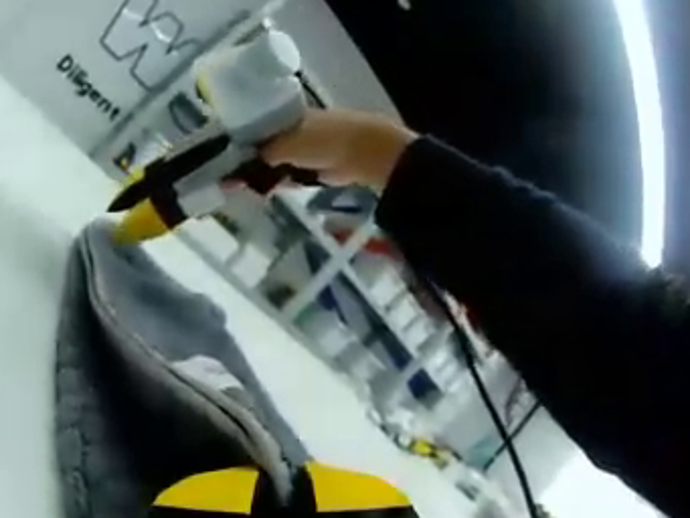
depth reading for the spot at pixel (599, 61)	217 centimeters
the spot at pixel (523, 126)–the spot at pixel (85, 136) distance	314 centimeters
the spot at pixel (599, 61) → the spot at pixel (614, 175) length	93 centimeters
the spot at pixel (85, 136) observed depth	222 centimeters
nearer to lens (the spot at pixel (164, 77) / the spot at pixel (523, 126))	the spot at pixel (164, 77)
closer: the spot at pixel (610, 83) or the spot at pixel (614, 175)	the spot at pixel (610, 83)
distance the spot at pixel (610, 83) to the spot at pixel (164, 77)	287 centimeters
